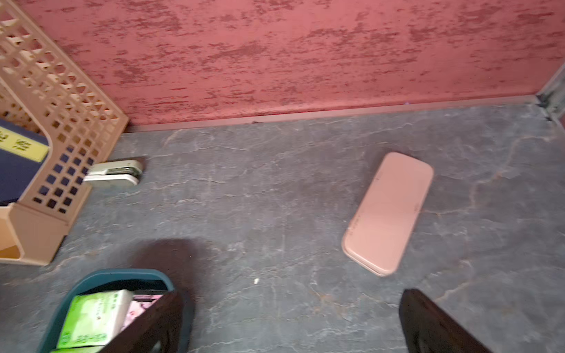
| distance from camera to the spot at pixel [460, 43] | 35.3 cm |
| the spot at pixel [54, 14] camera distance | 37.4 cm |
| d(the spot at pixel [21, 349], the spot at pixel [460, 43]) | 78.5 cm |
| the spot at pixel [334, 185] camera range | 37.7 cm |
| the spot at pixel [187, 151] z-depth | 47.7 cm |
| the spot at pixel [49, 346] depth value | 28.4 cm |
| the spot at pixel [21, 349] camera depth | 35.0 cm |
